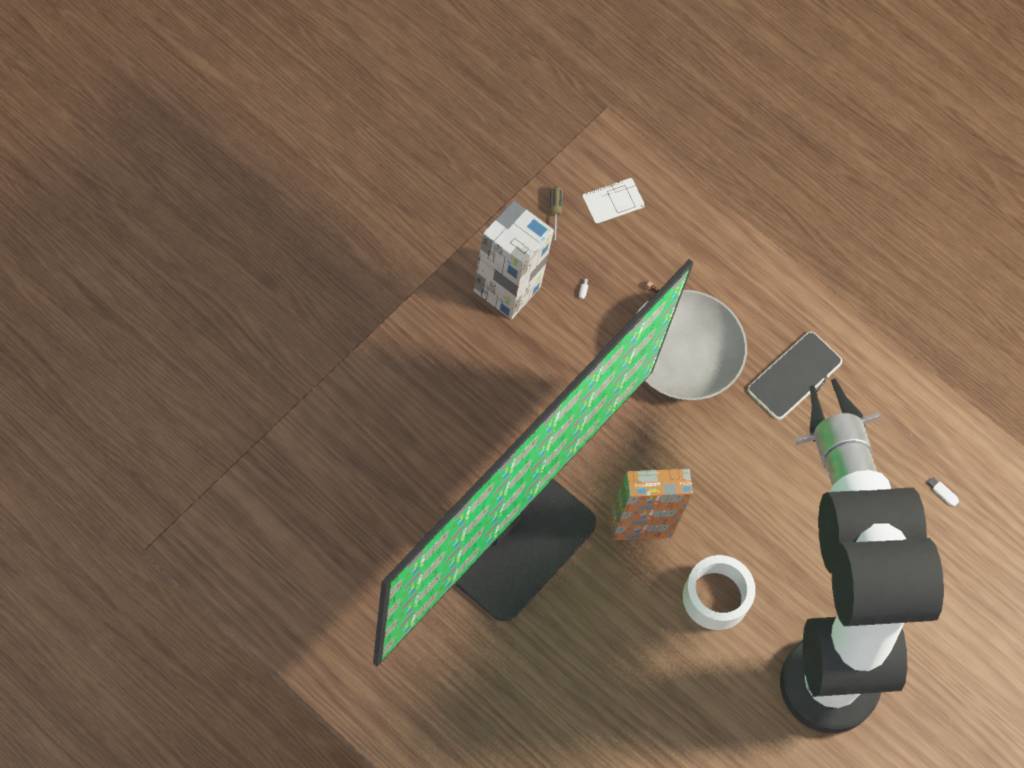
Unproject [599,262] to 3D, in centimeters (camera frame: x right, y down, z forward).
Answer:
(13.6, -18.9, 338.1)

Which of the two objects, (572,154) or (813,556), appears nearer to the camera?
(813,556)

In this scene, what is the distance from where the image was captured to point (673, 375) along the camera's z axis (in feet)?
10.871

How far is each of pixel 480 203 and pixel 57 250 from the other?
0.822 metres

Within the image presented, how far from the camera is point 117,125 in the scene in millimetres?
4280

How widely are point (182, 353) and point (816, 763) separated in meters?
1.573

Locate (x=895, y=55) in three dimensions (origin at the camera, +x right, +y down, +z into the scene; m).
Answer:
(0.792, -0.679, 4.501)

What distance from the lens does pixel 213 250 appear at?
4.194 meters

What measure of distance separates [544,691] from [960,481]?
71.9cm

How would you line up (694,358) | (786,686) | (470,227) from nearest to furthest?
(786,686) < (694,358) < (470,227)

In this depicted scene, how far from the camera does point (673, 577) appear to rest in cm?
319.3

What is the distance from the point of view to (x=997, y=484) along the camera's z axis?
3.295m

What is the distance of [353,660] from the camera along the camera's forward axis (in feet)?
10.179

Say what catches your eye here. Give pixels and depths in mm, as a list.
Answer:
- USB stick (943, 492): 3273 mm
- bowl (699, 349): 3334 mm

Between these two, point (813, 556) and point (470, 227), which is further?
point (470, 227)

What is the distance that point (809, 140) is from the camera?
4.404 metres

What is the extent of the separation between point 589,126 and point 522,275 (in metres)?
0.391

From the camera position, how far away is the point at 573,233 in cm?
339.7
